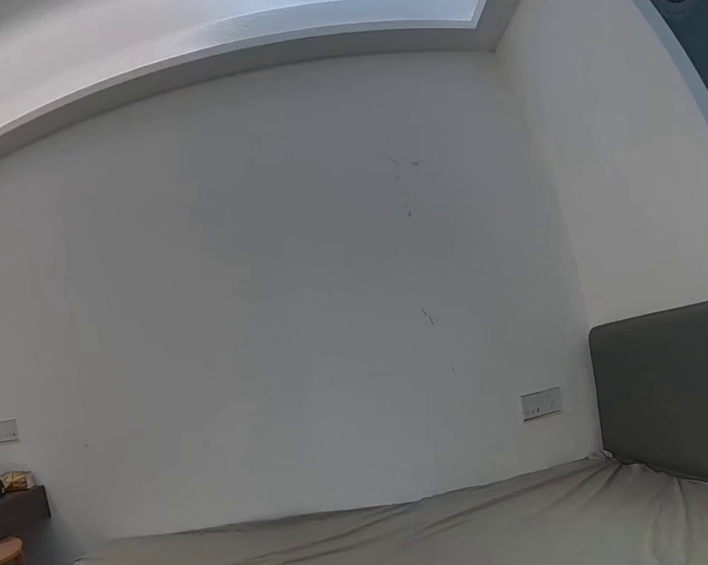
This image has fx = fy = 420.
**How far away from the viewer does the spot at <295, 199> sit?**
157.7 centimeters

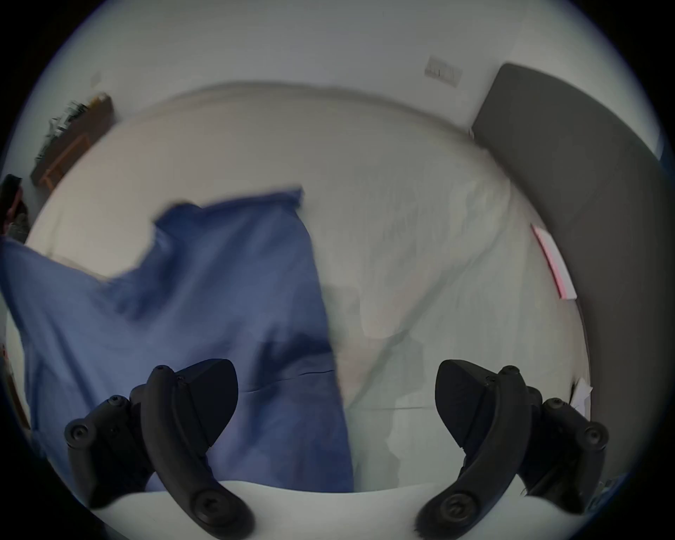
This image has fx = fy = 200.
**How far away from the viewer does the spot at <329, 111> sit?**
42.1 centimeters

